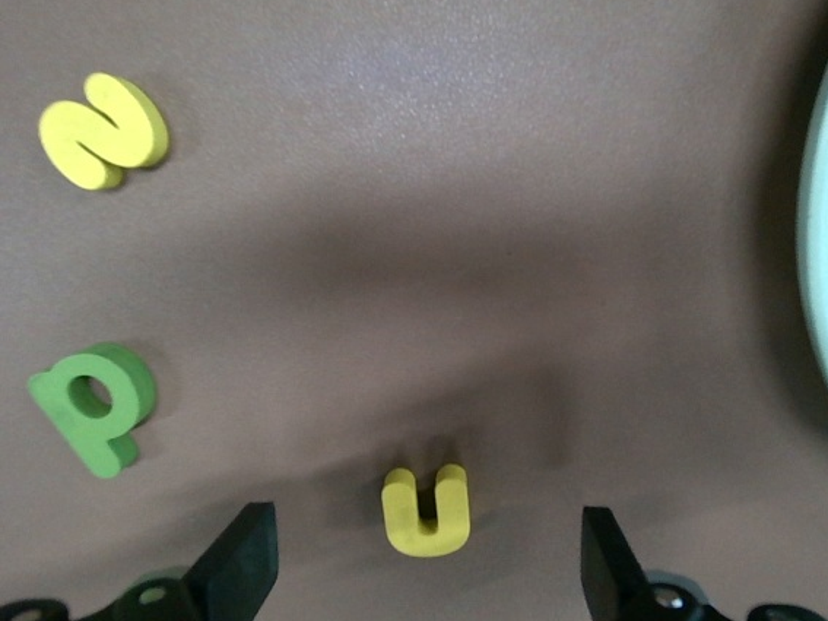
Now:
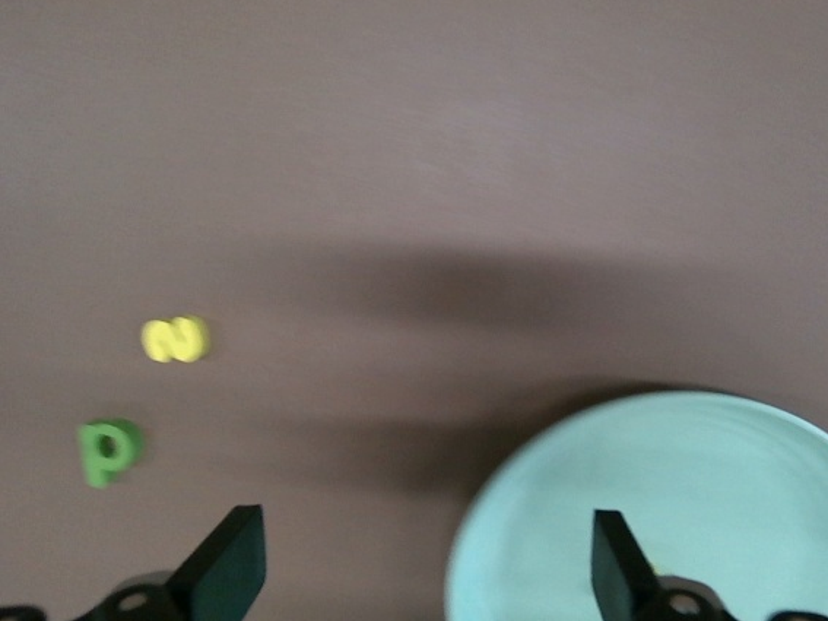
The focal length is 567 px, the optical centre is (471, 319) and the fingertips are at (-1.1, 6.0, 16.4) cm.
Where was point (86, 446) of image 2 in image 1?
[61, 407]
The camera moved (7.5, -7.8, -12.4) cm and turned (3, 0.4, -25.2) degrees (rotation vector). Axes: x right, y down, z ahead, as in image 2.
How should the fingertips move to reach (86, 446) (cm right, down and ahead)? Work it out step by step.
Match in image 1: (61, 407)
Lens distortion: small
Corrected for the turn = (61, 407) rotated by (-3, -0.4, 25.2) degrees = (50, 251)
Disparity in y = 251 - 446 = -195 px
Pixels from centre = 251 - 319 = -68 px
Depth = (focal length * move down - pixels from centre * move ahead) / disparity = (567 * (-7.8) - (-68) * (-12.4)) / (-195) = (-4422.6 - 843.2) / (-195) = -5265.8 / (-195) = 27.0 cm
Right of the camera: about -18.5 cm
Down from the camera: about 6.1 cm
From the fingertips = (right, down, depth) - fingertips = (-18.5, 6.1, 27.0) - (-1.1, 6.0, 16.4) = (-17.4, 0.1, 10.6) cm
Between the fingers? no
